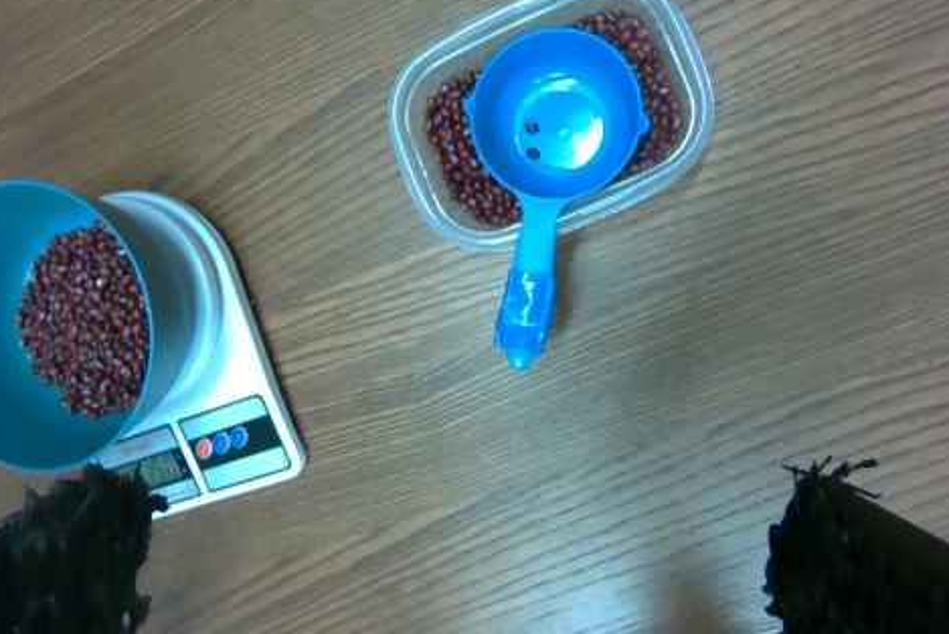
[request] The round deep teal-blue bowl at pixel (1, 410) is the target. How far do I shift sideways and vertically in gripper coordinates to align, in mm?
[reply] 295mm to the left; 180mm down
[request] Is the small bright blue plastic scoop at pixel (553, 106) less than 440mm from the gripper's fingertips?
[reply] yes
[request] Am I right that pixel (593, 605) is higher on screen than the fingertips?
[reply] no
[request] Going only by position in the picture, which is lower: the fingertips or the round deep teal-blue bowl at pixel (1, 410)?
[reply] the fingertips
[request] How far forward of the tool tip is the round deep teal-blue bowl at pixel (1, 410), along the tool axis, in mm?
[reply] about 259mm
